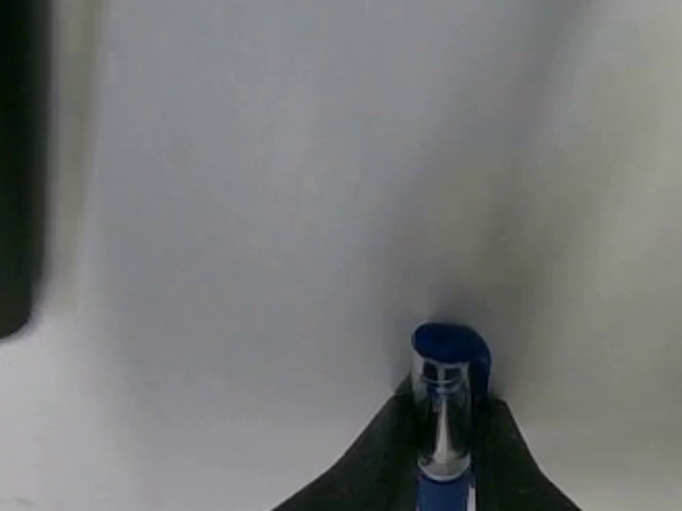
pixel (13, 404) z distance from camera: 162 mm.
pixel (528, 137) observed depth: 102 mm.
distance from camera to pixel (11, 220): 112 mm.
